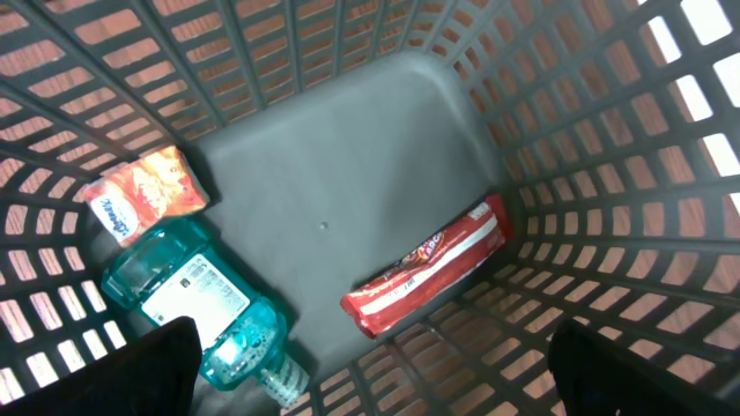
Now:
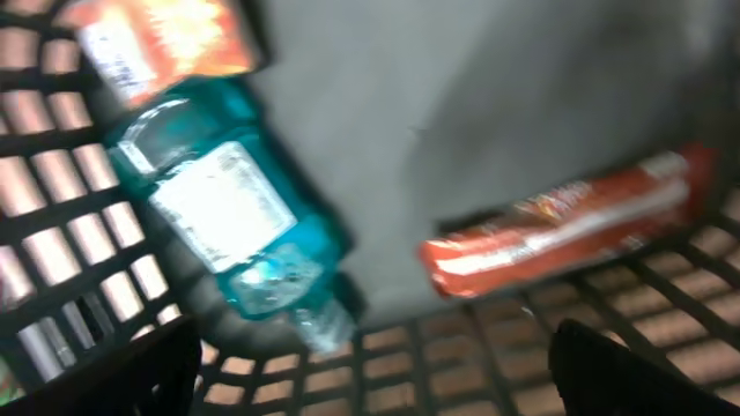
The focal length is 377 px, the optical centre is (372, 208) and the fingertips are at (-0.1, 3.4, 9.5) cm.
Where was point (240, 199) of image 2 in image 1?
[207, 294]
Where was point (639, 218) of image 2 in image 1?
[478, 246]
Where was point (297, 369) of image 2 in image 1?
out of view
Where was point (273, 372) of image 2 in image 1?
out of view
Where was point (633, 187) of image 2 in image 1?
[467, 228]
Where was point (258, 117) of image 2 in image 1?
[212, 238]
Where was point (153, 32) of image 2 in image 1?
[140, 195]
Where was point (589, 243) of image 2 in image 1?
[453, 270]
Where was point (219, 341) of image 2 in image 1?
out of view
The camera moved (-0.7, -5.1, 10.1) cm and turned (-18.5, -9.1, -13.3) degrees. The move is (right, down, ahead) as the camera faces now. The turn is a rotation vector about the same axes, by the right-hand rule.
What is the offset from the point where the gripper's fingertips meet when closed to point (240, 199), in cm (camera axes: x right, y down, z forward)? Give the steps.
Match in image 1: (207, 294)
Lens distortion: small
With the camera's turn undone = (207, 294) rotated by (18.5, 9.1, 13.3) degrees = (274, 139)
Disparity in y = 139 - 199 = -60 px
Pixels from centre = 139 - 208 = -69 px
Depth = (focal length * move down - pixels from centre * move ahead) / disparity = (377 * (-5.1) - (-69) * 10.1) / (-60) = (-1922.7 - (-696.9)) / (-60) = -1225.8 / (-60) = 20.4 cm
Right of the camera = (x - centre x) * depth / focal length = (240 - 372) * 20.4 / 377 = -7.1 cm
Down from the camera = (y - centre y) * depth / focal length = (199 - 208) * 20.4 / 377 = -0.5 cm
Offset = (right, down, depth) - fingertips = (-7.1, -0.5, 20.4) - (-0.1, 3.4, 9.5) = (-7.0, -3.9, 10.9) cm
Between the fingers? no
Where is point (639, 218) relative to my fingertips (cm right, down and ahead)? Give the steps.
Match in image 1: (478, 246)
Lens distortion: small
With the camera's turn undone = (478, 246) rotated by (18.5, 9.1, 13.3) degrees = (549, 155)
Disparity in x = 549 - 639 = -90 px
Pixels from centre = 549 - 372 = 177 px
Depth = (focal length * move right - pixels from centre * move ahead) / disparity = (377 * (-0.7) - 177 * 10.1) / (-90) = (-263.9 - 1787.7) / (-90) = -2051.6 / (-90) = 22.8 cm
Right of the camera: about 16.4 cm
Down from the camera: about 0.7 cm
Offset = (right, down, depth) - fingertips = (16.4, 0.7, 22.8) - (-0.1, 3.4, 9.5) = (16.5, -2.7, 13.3) cm
Between the fingers? no
